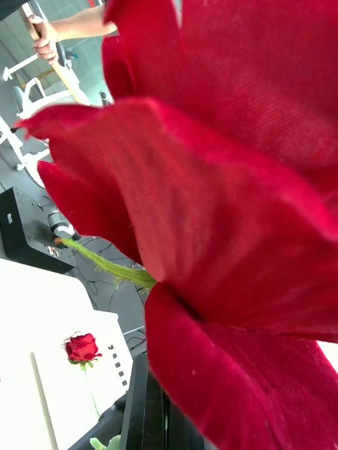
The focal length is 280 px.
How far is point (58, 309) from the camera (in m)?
0.784
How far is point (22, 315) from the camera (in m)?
0.625
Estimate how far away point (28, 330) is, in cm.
61.9
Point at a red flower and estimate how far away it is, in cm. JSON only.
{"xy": [84, 347], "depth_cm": 70.8}
